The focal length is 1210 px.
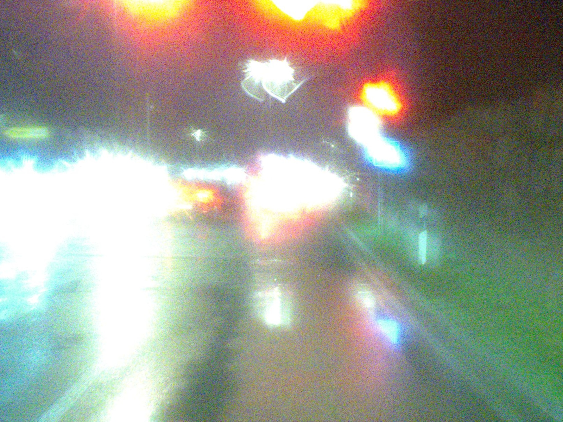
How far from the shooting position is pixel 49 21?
3770 centimetres

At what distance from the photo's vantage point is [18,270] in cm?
3801

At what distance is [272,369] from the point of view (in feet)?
31.8

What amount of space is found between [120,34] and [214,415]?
31.3 metres

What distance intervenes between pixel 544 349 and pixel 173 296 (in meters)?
6.75

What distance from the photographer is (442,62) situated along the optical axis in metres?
28.3

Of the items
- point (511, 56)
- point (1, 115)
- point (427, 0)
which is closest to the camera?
point (427, 0)

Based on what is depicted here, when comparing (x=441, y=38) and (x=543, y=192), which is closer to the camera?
(x=543, y=192)

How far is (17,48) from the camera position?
37716mm

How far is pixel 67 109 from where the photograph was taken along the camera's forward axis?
125 feet

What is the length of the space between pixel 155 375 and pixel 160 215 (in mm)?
30989

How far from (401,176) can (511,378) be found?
1928cm

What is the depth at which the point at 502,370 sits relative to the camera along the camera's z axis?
31.9ft

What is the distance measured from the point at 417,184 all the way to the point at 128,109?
13010 millimetres

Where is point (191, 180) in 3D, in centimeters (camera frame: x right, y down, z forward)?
(-301, -101, 4037)

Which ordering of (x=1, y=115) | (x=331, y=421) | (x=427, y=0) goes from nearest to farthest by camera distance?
1. (x=331, y=421)
2. (x=427, y=0)
3. (x=1, y=115)

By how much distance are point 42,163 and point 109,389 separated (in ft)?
98.9

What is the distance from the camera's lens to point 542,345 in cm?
1028

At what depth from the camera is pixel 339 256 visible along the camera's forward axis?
94.1 feet

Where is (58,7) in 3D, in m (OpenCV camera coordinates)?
(-6.97, -6.32, 37.69)

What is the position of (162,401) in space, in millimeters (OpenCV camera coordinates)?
(-841, 1339, 8516)

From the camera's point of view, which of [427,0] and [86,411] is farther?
[427,0]

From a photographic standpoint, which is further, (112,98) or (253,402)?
(112,98)
